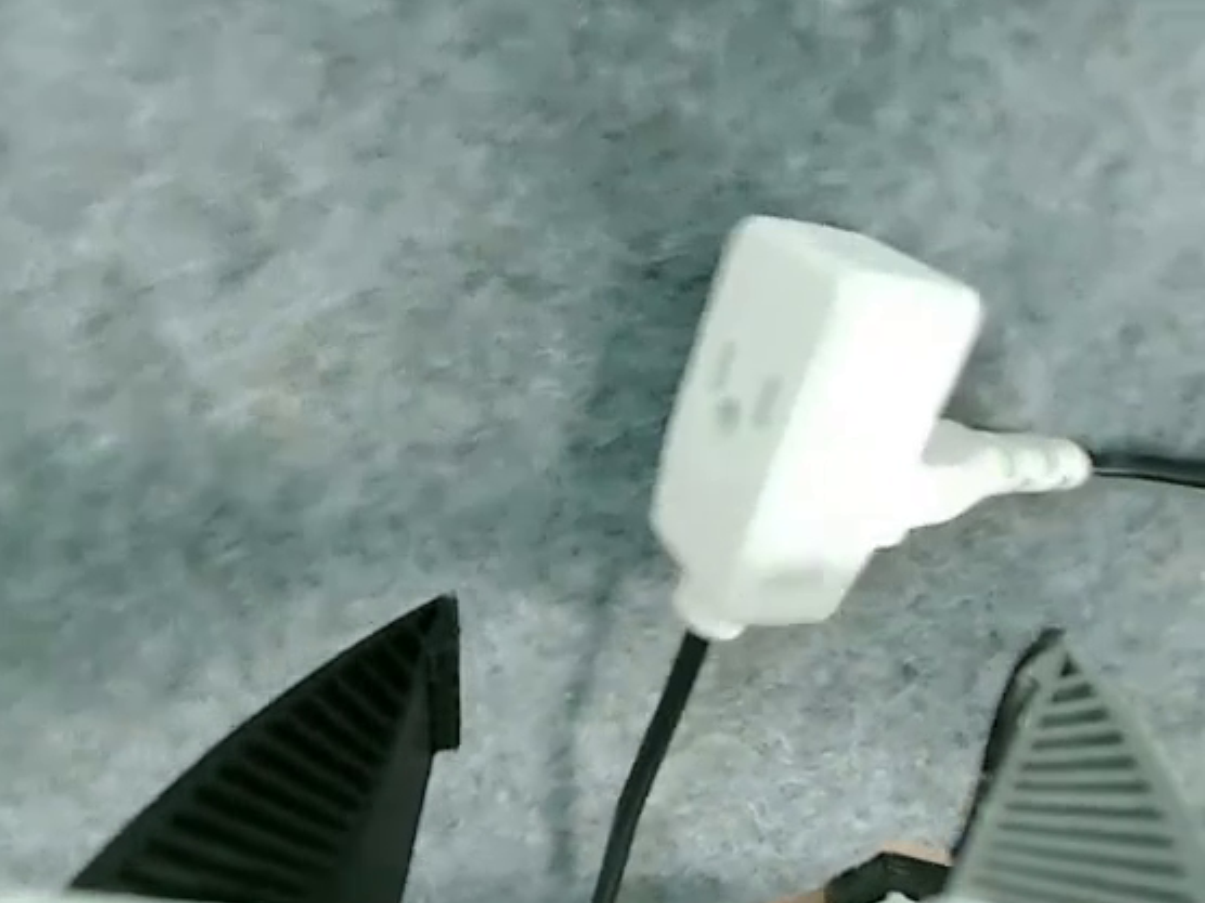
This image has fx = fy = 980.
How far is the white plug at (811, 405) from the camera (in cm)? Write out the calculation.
Real size ≈ 4.9 cm
Endpoints: (657, 487), (981, 316)
Size in pixels = √((981 − 657)² + (487 − 316)²) = 366 px
Depth = focal length × real size / size in pixels = 980 × 4.9 / 366 = 13.1 cm
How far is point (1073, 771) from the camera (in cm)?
9.2
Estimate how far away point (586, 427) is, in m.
0.148
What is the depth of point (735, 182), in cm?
13.2
